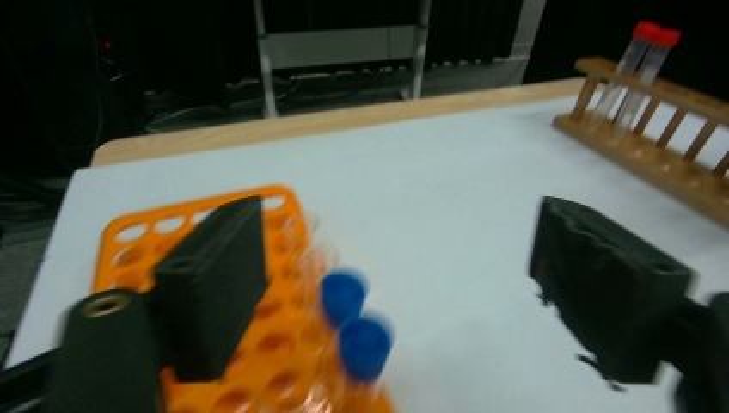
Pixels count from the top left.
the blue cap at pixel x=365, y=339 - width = 1.5 cm
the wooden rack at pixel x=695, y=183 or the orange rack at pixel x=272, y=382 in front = the orange rack
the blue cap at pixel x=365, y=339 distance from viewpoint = 10.8 cm
